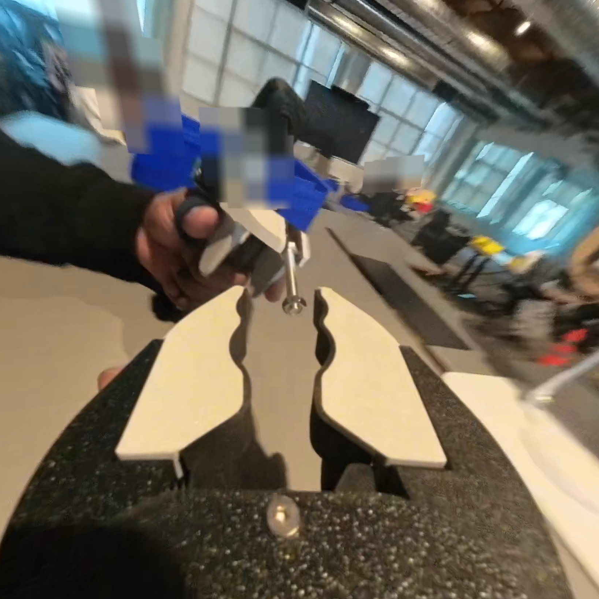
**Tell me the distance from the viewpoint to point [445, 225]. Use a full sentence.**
In this image, the depth of point [445, 225] is roughly 414.2 centimeters.

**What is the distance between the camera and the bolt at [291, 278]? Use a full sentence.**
The bolt at [291, 278] lies at roughly 14.4 centimeters from the camera.

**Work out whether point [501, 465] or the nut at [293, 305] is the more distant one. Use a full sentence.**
Depth comparison of point [501, 465] and the nut at [293, 305]: the farther is the nut at [293, 305].

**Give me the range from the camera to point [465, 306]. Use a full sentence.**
From where the picture was taken, point [465, 306] is about 447.8 centimeters away.

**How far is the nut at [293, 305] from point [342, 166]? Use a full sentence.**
Point [342, 166] lies at a distance from the nut at [293, 305] of about 546.6 centimeters.

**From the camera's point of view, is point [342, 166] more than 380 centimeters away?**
Yes.

